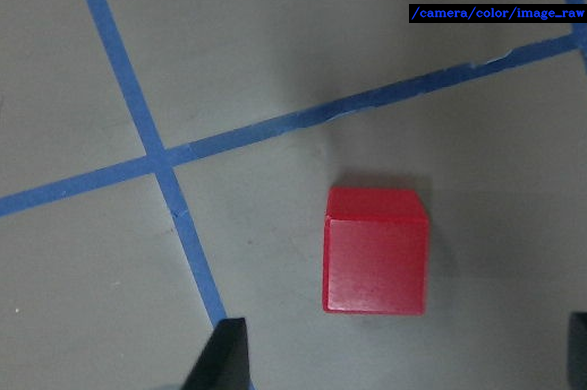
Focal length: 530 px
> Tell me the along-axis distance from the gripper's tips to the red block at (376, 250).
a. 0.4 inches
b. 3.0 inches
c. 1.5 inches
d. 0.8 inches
b.
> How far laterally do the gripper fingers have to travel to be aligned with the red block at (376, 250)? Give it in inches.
left by 0.3 inches
